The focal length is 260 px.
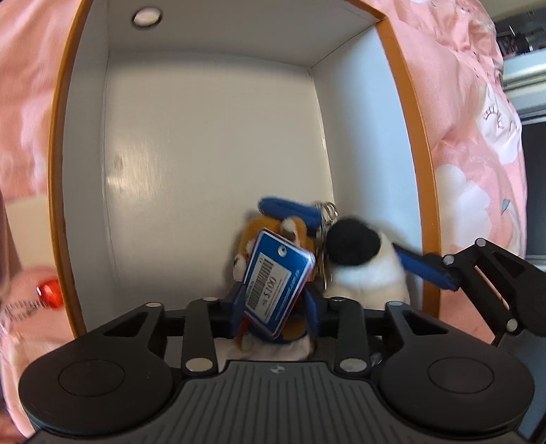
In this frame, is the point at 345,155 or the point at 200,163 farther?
the point at 345,155

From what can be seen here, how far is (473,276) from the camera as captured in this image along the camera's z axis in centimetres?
12.0

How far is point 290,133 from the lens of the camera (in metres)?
0.241

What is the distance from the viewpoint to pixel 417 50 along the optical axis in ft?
0.748

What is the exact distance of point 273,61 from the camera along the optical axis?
9.17 inches

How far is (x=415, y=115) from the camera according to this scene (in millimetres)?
165

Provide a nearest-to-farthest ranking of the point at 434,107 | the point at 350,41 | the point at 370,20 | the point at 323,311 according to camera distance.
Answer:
the point at 323,311 < the point at 370,20 < the point at 350,41 < the point at 434,107

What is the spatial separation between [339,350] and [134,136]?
0.198 metres

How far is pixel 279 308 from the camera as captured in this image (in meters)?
0.131

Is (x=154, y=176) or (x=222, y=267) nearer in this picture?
(x=154, y=176)

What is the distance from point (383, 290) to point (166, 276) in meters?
0.158

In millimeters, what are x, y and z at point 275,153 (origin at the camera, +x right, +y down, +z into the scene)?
(2, -62, 233)

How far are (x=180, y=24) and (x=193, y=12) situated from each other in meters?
0.017

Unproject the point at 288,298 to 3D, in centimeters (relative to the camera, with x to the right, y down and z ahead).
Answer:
(0.8, 3.8, 12.9)

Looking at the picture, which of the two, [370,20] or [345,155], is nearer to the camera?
[370,20]

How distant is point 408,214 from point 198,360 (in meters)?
0.184

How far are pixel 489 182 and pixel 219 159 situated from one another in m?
0.299

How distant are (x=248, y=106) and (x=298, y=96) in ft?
0.191

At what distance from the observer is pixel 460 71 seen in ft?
0.869

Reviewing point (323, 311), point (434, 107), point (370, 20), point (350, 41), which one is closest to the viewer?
point (323, 311)

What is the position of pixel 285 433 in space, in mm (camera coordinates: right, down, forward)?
(2, 41, 38)

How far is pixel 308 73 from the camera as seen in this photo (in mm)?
252

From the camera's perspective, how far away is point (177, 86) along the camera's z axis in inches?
7.52
